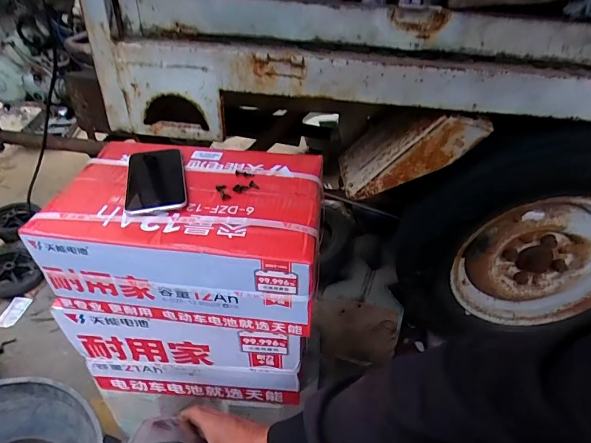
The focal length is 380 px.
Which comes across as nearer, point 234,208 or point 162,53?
point 234,208

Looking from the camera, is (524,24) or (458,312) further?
(458,312)

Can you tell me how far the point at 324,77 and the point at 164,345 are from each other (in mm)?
444

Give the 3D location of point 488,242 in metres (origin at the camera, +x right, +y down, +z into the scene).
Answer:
(0.372, 0.040, 0.732)

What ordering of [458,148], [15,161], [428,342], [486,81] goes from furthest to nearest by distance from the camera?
[15,161]
[428,342]
[458,148]
[486,81]

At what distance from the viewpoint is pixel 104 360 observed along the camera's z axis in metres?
0.540

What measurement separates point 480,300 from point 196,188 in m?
0.662

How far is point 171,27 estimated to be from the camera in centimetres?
59.8

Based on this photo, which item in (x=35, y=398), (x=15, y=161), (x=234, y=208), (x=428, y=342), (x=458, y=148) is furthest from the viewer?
(x=15, y=161)

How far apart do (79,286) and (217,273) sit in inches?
6.98

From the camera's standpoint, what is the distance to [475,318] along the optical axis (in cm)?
82.2

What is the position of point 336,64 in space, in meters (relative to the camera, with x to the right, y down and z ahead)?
(0.060, -0.233, 0.560)

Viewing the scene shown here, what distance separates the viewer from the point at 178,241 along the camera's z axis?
385 mm

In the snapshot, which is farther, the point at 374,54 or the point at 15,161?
the point at 15,161

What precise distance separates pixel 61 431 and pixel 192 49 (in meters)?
0.728

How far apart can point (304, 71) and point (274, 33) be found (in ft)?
0.353

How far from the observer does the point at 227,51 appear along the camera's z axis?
0.562 metres

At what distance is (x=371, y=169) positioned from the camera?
2.157 ft

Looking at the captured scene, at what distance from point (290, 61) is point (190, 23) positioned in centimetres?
18.2

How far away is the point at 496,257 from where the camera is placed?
2.481 feet

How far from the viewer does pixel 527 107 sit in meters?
0.560

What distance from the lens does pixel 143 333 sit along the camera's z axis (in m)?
0.491

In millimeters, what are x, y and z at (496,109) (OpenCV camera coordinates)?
(300, -168, 566)
